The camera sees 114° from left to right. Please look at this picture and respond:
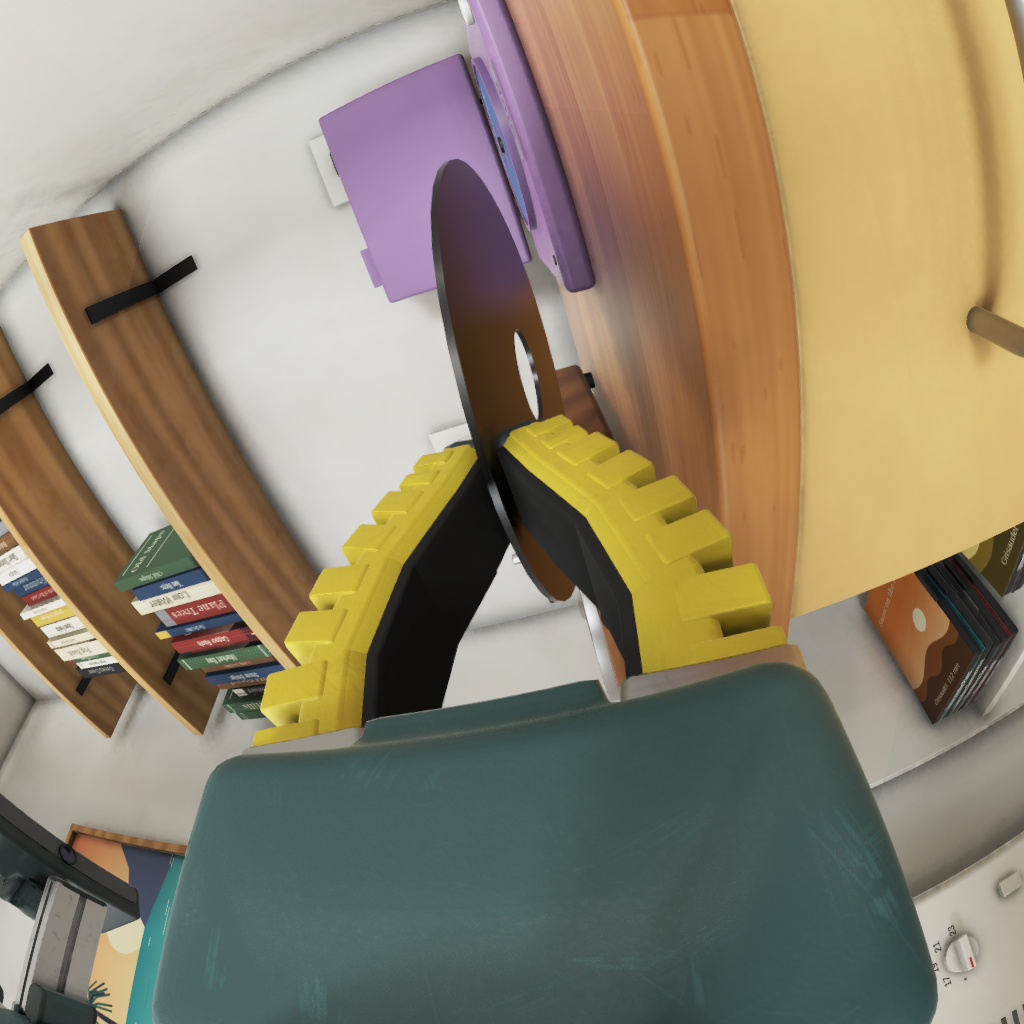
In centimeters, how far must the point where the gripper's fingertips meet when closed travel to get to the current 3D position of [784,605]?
12.2

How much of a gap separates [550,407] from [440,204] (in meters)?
0.124

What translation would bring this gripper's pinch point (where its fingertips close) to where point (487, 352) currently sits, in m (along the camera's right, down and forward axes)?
(-0.006, -0.036, -0.001)

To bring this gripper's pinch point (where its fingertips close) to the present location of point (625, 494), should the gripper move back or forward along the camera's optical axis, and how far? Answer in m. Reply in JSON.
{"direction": "back", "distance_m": 0.047}

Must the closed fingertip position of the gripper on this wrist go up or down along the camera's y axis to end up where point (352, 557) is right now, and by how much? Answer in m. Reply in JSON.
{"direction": "down", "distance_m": 0.018}

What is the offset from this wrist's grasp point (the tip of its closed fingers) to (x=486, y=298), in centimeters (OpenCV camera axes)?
(-0.7, -5.8, 1.0)

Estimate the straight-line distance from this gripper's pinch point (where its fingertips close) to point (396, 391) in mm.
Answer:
498

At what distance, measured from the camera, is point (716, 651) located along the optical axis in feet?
0.199

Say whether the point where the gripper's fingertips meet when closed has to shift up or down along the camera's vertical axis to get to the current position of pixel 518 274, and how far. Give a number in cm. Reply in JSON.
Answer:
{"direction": "up", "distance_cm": 10.2}

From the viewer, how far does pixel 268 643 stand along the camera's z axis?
1.973 ft

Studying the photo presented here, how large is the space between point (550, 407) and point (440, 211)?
12.4 centimetres

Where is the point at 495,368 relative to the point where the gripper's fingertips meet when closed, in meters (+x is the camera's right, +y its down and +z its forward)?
(-0.003, -0.033, 0.005)

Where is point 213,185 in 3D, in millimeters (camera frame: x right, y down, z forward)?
(-339, -371, 435)

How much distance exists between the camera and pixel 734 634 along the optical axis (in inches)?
2.68

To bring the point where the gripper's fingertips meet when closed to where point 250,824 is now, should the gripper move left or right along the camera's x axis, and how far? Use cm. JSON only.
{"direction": "left", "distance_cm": 2.9}

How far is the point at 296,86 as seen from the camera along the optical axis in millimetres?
383

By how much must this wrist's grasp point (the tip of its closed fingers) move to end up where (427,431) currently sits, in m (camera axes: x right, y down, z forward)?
(-0.104, -0.092, 0.491)

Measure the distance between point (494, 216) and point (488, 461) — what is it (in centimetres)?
13.3

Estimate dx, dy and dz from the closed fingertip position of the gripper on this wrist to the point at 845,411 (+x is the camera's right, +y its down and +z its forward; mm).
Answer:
(110, -24, 1)

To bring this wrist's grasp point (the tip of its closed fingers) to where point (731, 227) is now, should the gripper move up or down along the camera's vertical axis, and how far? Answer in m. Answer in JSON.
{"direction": "up", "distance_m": 0.061}
